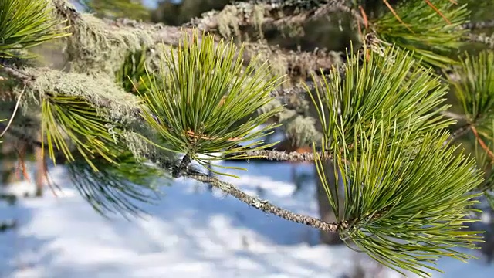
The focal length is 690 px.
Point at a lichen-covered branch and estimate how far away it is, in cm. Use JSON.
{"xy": [262, 202], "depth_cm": 73.9}
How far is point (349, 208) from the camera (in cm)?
69.7
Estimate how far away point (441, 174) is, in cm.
67.1
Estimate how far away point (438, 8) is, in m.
1.034
